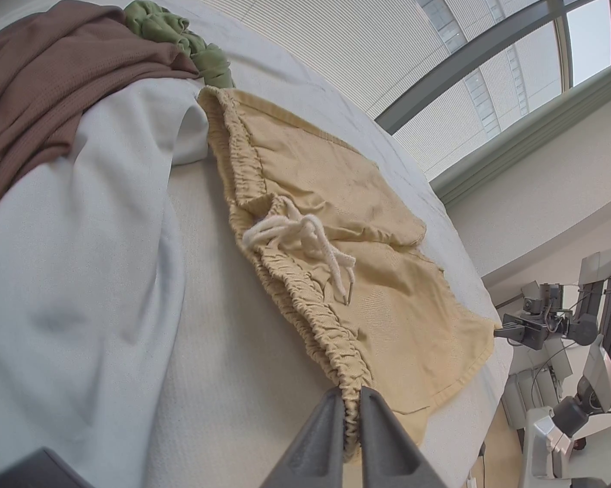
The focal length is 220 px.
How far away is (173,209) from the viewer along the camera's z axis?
155mm

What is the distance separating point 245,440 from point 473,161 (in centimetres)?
208.6

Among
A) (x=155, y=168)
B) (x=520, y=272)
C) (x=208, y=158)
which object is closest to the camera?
(x=155, y=168)

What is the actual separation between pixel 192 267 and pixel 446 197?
6.962 ft

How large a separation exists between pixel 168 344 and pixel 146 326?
0.051 feet

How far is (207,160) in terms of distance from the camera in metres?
0.210

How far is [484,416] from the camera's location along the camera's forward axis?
262 mm

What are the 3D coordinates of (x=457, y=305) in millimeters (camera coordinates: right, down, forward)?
(310, 122, 380)

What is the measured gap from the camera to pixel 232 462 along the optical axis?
0.290 ft

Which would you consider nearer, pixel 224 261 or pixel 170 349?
pixel 170 349

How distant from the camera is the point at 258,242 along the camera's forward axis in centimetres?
14.1

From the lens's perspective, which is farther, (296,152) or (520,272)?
(520,272)

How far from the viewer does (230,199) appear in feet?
0.555

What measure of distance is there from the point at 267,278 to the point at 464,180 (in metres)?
2.093

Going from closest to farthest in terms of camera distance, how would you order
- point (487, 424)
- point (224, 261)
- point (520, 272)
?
point (224, 261), point (487, 424), point (520, 272)

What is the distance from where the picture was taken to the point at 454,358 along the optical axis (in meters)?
0.265

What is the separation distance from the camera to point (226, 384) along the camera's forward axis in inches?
4.64

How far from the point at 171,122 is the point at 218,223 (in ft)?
0.280

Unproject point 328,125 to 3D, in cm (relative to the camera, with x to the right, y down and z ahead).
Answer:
(4.5, -27.9, 49.9)

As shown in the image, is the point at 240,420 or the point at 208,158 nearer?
the point at 240,420

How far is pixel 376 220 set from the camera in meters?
0.332

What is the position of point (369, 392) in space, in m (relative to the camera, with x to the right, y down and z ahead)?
(0.023, 0.056, 0.070)

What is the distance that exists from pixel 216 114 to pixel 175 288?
16.3cm
